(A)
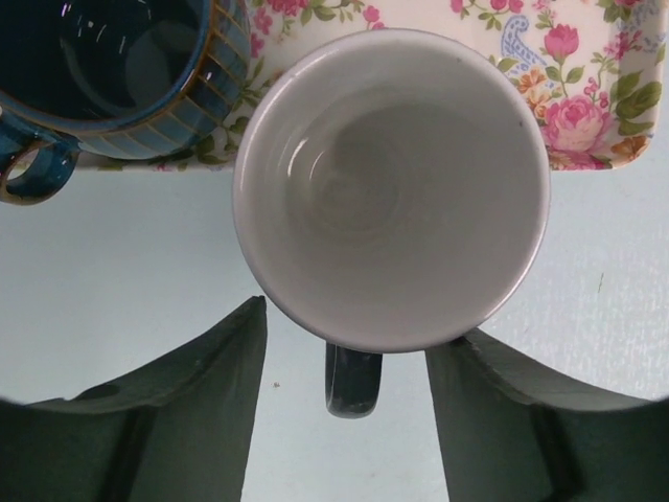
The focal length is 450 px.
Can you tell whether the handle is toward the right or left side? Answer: left
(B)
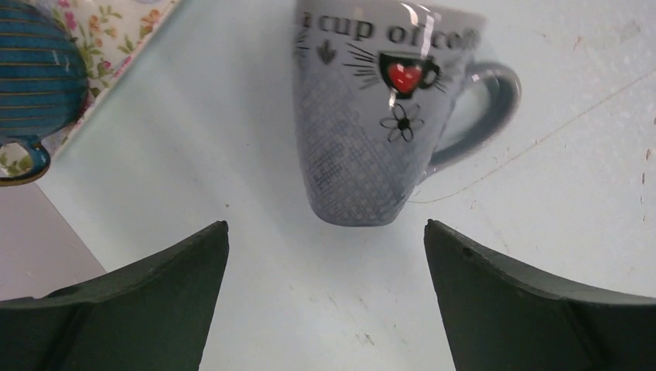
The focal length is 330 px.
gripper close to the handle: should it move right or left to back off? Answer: left
